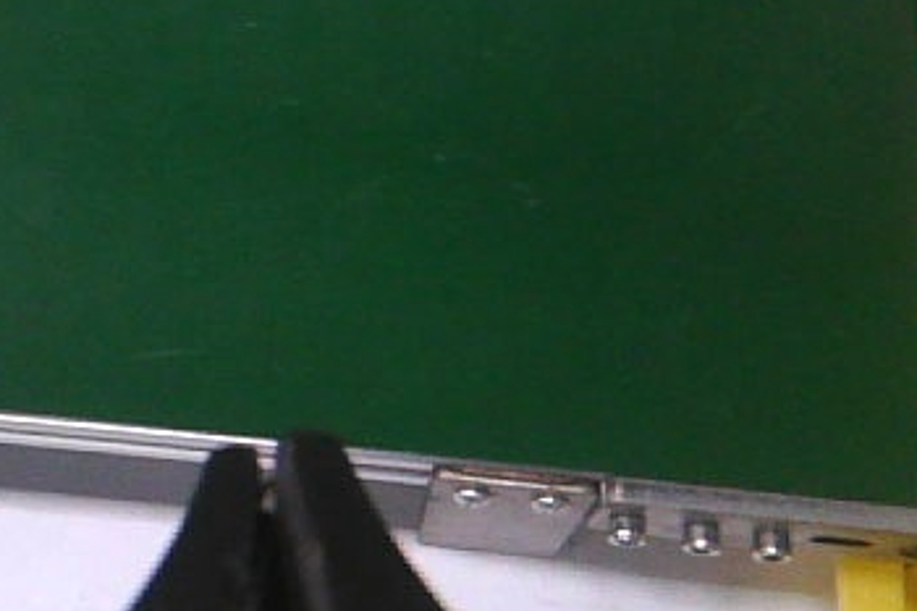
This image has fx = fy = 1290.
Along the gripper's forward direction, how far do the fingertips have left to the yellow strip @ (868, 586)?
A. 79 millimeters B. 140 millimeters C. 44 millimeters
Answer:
B
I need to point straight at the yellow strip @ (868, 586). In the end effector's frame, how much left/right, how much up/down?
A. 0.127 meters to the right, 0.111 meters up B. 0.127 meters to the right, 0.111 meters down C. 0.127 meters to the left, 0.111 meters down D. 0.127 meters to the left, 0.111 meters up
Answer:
B
